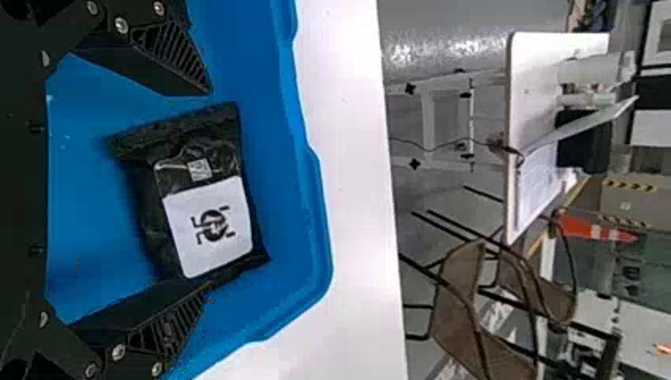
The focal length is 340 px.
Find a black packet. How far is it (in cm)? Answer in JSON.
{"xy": [178, 154], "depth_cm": 23.1}
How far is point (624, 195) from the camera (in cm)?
649.5
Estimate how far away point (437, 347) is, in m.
2.468
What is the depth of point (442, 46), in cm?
195.7
